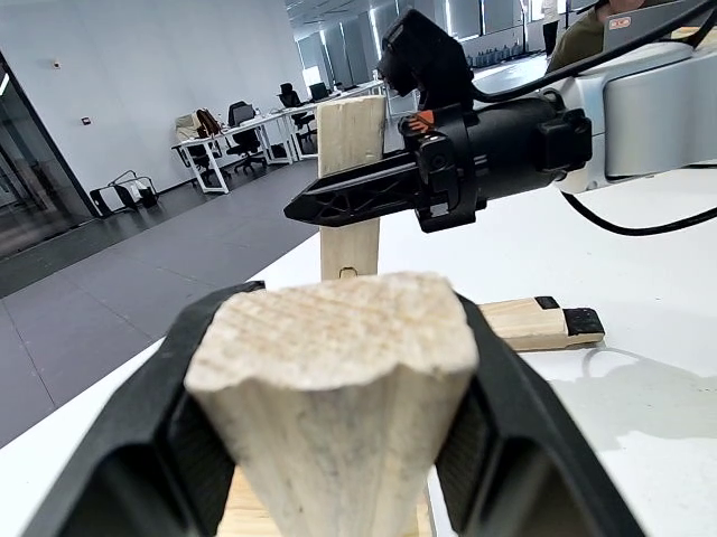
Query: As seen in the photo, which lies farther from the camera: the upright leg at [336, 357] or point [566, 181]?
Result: point [566, 181]
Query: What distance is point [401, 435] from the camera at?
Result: 61 millimetres
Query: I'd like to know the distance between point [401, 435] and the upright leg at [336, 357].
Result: 20 millimetres
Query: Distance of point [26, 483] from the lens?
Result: 304 millimetres
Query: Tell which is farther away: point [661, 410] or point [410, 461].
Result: point [661, 410]
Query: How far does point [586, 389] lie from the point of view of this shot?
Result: 264 millimetres
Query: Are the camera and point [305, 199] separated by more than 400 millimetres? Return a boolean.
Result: false
